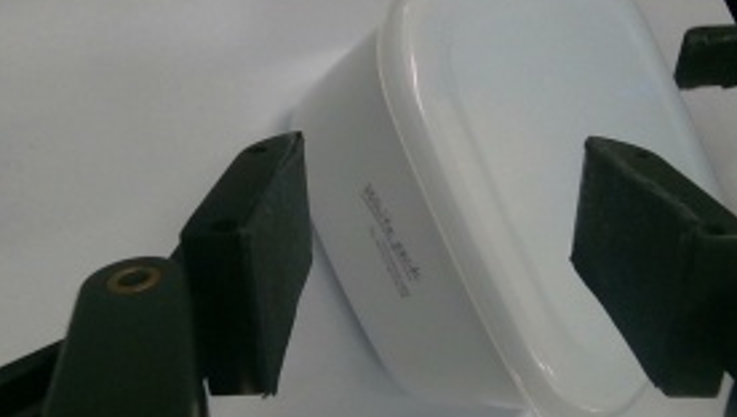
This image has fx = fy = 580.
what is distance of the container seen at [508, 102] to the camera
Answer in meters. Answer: 0.133 m
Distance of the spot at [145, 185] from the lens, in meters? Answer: 0.148 m
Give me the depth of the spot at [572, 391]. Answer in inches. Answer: 4.8 in
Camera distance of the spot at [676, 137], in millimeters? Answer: 181 mm
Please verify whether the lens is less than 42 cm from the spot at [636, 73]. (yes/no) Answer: Yes
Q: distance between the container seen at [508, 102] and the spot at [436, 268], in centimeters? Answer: 4.2 cm
